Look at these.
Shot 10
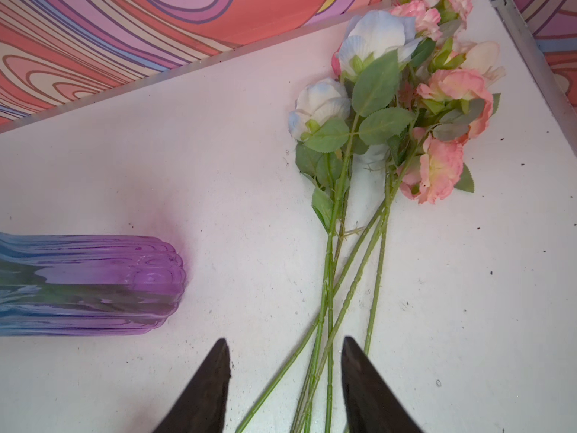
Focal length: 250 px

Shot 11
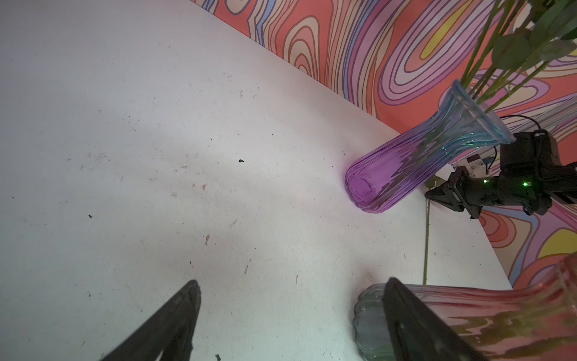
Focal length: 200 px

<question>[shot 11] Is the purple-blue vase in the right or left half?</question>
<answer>Right.</answer>
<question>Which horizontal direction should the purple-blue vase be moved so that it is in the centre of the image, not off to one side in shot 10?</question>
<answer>Right.</answer>
